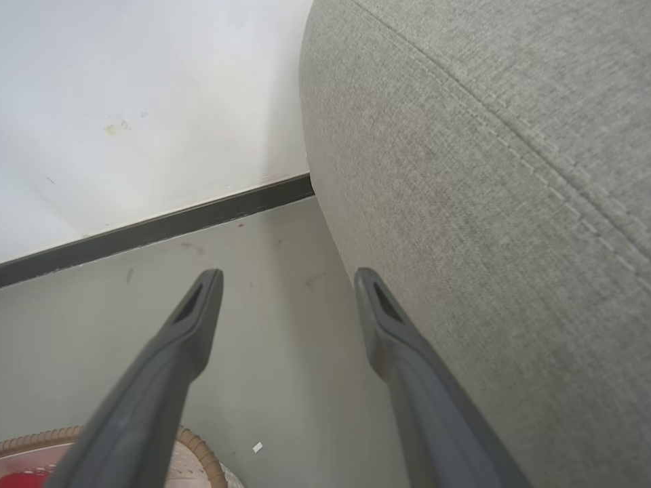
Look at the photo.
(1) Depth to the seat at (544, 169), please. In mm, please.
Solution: 109
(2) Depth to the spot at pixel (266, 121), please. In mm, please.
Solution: 463
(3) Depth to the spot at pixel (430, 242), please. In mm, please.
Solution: 148
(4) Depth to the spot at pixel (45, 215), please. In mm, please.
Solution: 482
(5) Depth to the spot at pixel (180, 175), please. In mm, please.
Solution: 492
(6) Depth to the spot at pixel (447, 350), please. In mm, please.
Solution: 144
